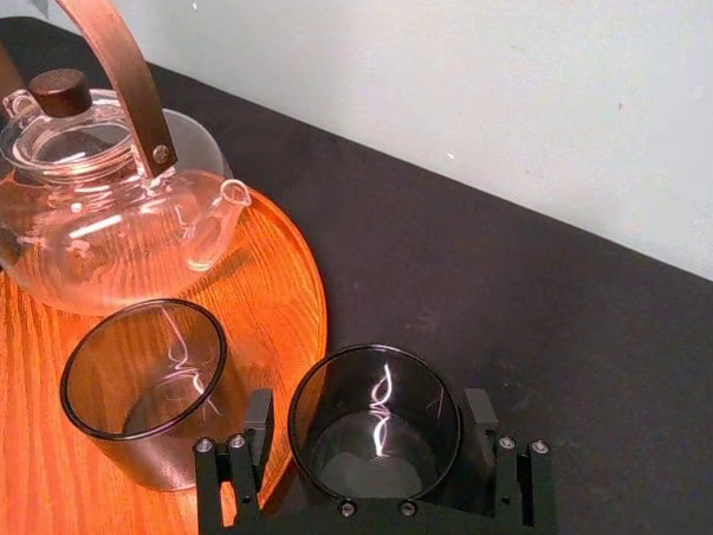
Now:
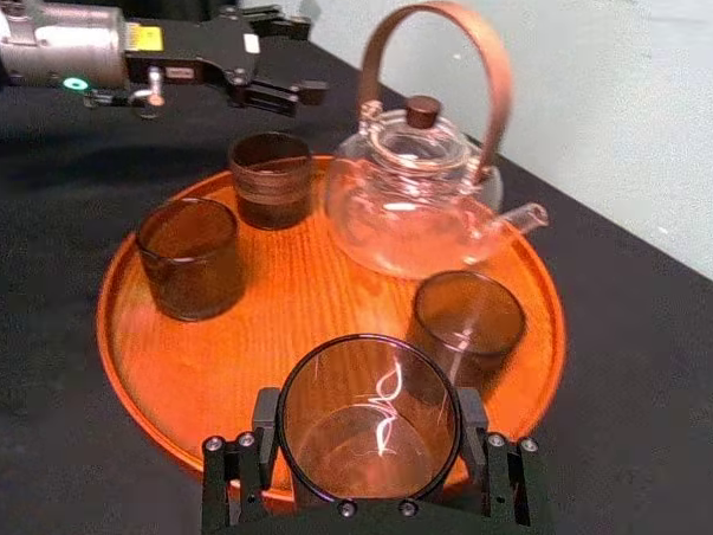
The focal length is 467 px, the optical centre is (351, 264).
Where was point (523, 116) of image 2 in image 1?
[282, 60]
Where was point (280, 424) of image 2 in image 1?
on the gripper
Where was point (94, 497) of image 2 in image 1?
out of view
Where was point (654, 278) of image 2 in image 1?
[446, 217]
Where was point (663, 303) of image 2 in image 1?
[456, 245]
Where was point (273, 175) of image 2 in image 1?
out of view
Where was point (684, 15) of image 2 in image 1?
out of view
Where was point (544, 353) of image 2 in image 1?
[312, 359]
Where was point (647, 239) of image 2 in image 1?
[441, 170]
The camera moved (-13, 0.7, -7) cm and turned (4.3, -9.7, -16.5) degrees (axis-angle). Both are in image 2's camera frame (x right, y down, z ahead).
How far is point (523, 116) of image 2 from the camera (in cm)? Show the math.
Match in image 1: (282, 60)
Lens distortion: small
Corrected for the turn = (282, 60) rotated by (-4.3, 9.7, 16.5) degrees = (415, 101)
Parallax in x = 415 − 523 = -108 px
Pixels from centre = 415 − 351 = 64 px
Depth = (focal length × move right − pixels from centre × move ahead) / parallax = (467 × (-13) − 64 × (-7)) / (-108) = (-6071 − (-448)) / (-108) = -5623 / (-108) = 52.1 cm
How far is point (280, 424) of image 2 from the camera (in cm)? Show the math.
Match in image 1: it moves with the camera, so can't triangulate
Estimated depth ≈ 16.5 cm
